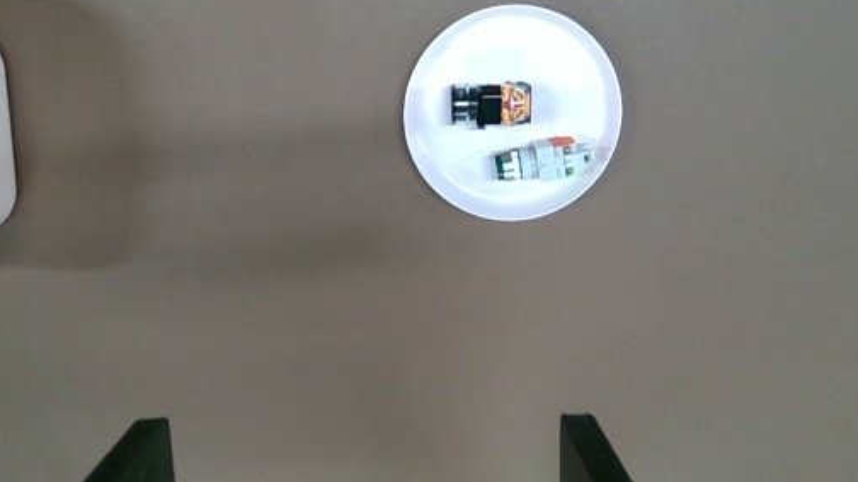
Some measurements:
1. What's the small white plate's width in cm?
18.5
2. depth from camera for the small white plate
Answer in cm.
55.9
